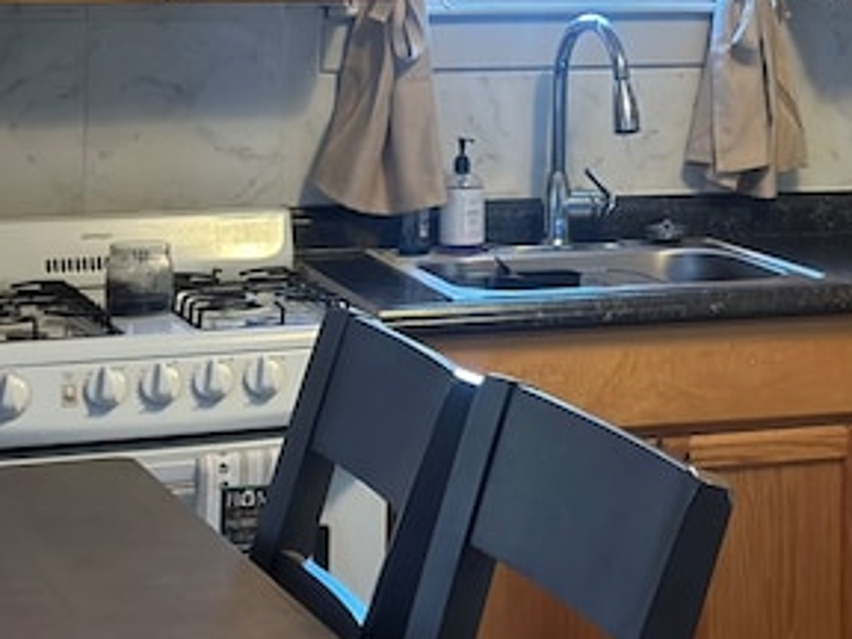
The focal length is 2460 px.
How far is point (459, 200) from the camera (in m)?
3.932
